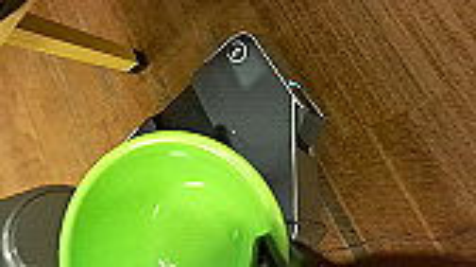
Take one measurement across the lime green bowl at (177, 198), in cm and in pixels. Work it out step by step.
Actual size ≈ 12.9 cm
Edge pixels: (72, 198), (273, 198)
Apparent size = 273 - 72 = 201 px
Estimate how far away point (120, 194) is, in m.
0.18
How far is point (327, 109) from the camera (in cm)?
84.7
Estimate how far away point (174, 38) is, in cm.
109.7
